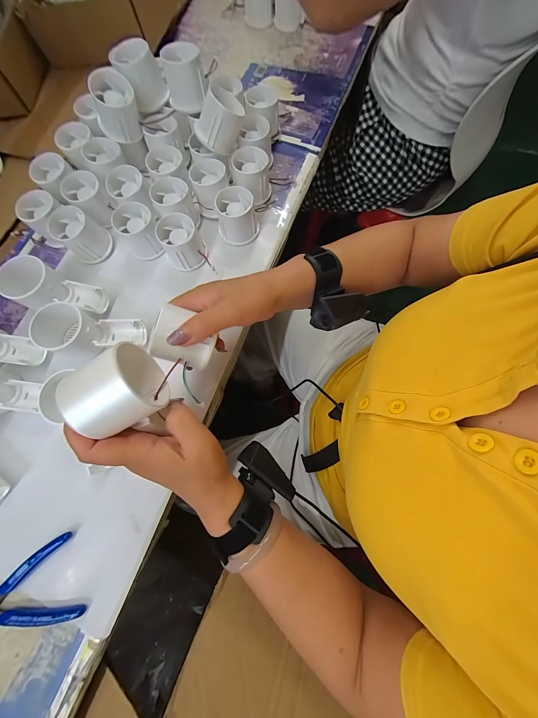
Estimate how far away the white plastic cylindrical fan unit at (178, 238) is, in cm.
35.0
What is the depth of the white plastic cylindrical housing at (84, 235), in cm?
35.5
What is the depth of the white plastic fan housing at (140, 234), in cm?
35.5
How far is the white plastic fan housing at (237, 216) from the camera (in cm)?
35.6
